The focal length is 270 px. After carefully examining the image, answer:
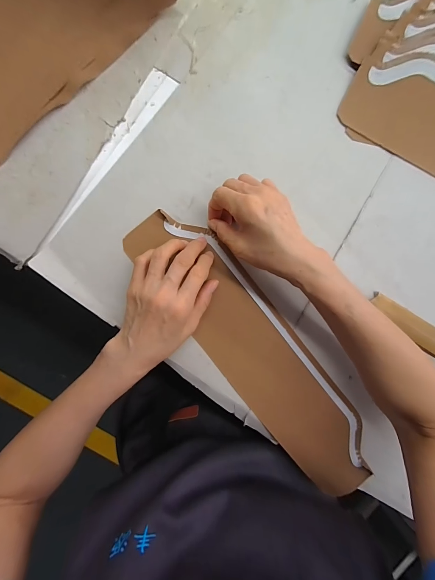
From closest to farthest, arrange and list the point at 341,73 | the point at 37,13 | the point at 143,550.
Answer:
the point at 143,550, the point at 37,13, the point at 341,73

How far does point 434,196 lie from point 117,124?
1.283 ft

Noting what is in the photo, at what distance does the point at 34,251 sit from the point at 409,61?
48.4 centimetres

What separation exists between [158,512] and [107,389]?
0.390 feet

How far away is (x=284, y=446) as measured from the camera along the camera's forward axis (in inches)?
13.11

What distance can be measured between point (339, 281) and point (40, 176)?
33.9 cm

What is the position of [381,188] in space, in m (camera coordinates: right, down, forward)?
(0.202, -0.124, 0.335)

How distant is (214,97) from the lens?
31.5cm

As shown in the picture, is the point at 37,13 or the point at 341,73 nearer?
the point at 37,13

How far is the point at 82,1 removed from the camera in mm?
273

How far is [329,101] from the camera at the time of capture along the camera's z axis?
328mm

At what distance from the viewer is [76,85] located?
1.010ft

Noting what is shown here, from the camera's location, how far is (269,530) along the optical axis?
0.775ft

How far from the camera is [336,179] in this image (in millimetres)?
329

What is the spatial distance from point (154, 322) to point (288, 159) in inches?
9.46

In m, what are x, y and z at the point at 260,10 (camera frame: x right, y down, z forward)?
(0.050, -0.322, 0.314)

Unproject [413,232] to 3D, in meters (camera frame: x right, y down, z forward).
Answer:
(0.246, -0.072, 0.343)

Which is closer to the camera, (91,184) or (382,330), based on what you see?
(382,330)

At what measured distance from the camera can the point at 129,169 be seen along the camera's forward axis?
31.2 centimetres

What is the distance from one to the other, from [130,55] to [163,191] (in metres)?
0.16

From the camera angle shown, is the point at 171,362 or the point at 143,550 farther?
the point at 171,362

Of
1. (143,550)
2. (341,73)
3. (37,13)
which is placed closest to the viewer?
(143,550)

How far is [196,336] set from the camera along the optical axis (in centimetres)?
32.4
